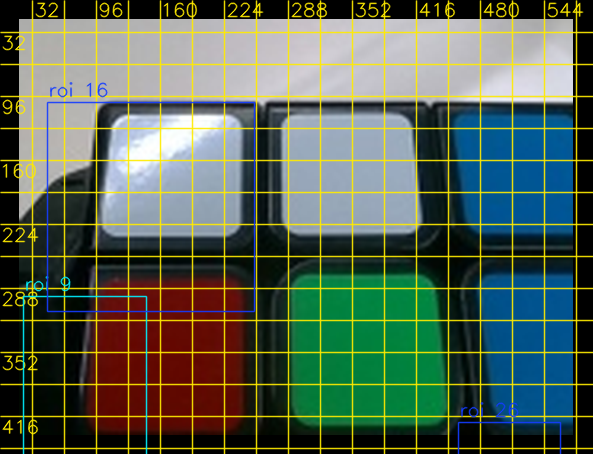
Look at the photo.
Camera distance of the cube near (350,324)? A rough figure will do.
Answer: 8 cm
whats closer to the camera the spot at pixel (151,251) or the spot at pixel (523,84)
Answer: The spot at pixel (151,251)
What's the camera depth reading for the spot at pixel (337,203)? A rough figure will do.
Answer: 8 cm
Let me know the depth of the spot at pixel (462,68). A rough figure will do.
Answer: 31 cm
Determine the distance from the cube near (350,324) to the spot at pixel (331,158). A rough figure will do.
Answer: 2 cm
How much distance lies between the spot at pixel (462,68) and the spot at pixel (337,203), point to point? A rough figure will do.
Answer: 24 cm
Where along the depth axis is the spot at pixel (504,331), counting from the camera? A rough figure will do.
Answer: 8 cm
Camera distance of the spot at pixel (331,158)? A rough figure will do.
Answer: 9 cm
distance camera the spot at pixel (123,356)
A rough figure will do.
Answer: 8 cm
